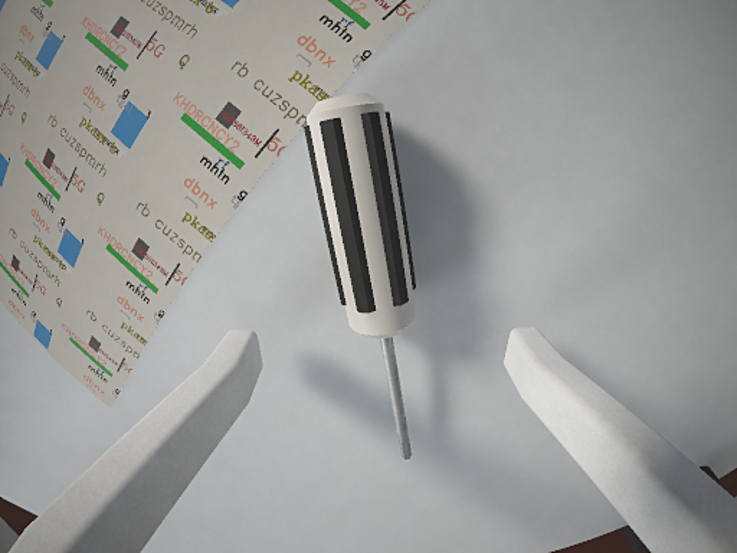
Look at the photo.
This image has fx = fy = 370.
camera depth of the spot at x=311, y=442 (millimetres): 131
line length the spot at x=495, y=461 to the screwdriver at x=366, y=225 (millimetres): 122
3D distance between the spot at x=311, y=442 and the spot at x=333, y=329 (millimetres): 53
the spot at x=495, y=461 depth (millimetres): 139
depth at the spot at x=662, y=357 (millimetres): 124
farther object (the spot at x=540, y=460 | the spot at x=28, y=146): spot at x=540, y=460
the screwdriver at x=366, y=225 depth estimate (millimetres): 81
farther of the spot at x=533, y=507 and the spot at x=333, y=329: spot at x=533, y=507
